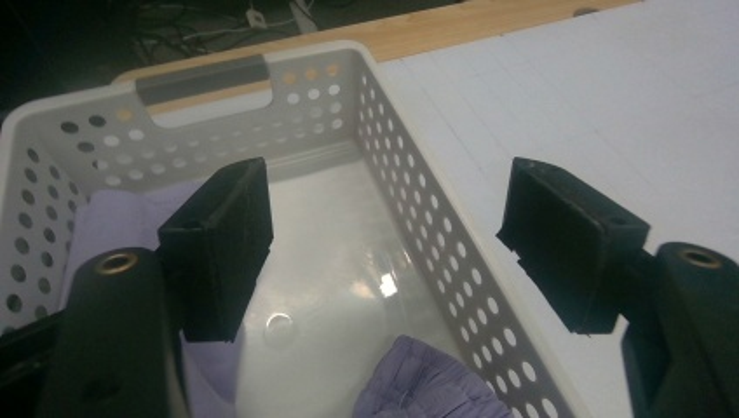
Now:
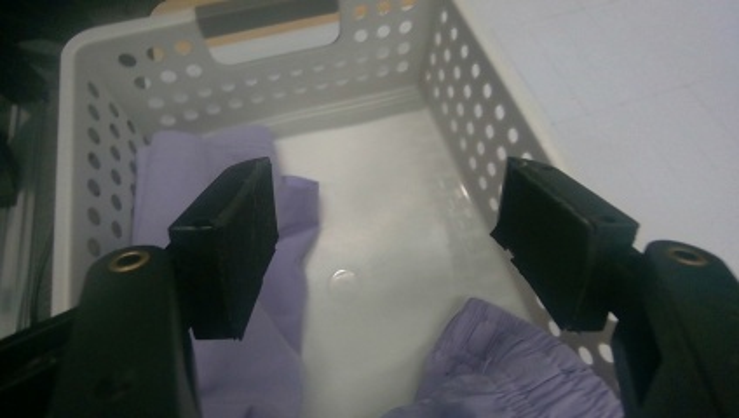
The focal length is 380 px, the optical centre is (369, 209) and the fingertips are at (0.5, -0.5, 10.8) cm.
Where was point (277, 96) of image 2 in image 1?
[220, 155]
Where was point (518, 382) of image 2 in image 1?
[430, 412]
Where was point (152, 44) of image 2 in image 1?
[94, 112]
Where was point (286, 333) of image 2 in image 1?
[216, 382]
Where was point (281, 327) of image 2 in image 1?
[210, 377]
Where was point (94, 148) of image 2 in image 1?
[27, 209]
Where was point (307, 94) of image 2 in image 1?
[249, 152]
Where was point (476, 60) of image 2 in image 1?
[389, 116]
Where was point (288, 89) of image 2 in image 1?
[230, 148]
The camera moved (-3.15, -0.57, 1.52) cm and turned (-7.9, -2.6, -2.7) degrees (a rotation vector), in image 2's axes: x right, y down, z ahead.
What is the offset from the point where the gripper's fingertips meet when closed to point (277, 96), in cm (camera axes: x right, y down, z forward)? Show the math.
Same point in image 1: (220, 155)
Lens distortion: small
With the camera's turn undone = (220, 155) rotated by (7.9, 2.6, 2.7) degrees = (239, 95)
Shift in x = 239 - 277 = -38 px
Pixels from centre = 239 - 369 = -130 px
Depth = (focal length * move right - pixels from centre * move ahead) / shift = (380 * (-3.15) - (-130) * 1.52) / (-38) = (-1197 - (-197.6)) / (-38) = -999.4 / (-38) = 26.3 cm
Right of the camera = (x - centre x) * depth / focal length = (277 - 369) * 26.3 / 380 = -6.4 cm
Down from the camera = (y - centre y) * depth / focal length = (96 - 209) * 26.3 / 380 = -7.8 cm
From the fingertips = (right, down, depth) - fingertips = (-6.4, -7.8, 26.3) - (0.5, -0.5, 10.8) = (-6.9, -7.3, 15.5) cm
Would the fingertips close on that exact spot? no
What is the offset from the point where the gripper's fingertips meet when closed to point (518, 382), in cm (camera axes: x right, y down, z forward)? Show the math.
Same point in image 1: (430, 412)
Lens distortion: small
With the camera's turn undone = (430, 412) rotated by (7.9, 2.6, 2.7) degrees = (436, 353)
Shift in x = 436 - 518 = -82 px
Pixels from centre = 436 - 369 = 67 px
Depth = (focal length * move right - pixels from centre * move ahead) / shift = (380 * (-3.15) - 67 * 1.52) / (-82) = (-1197 - 101.84) / (-82) = -1298.84 / (-82) = 15.8 cm
Right of the camera = (x - centre x) * depth / focal length = (518 - 369) * 15.8 / 380 = 6.2 cm
Down from the camera = (y - centre y) * depth / focal length = (382 - 209) * 15.8 / 380 = 7.2 cm
From the fingertips = (right, down, depth) - fingertips = (6.2, 7.2, 15.8) - (0.5, -0.5, 10.8) = (5.7, 7.7, 5.0) cm
Would the fingertips close on that exact spot? no
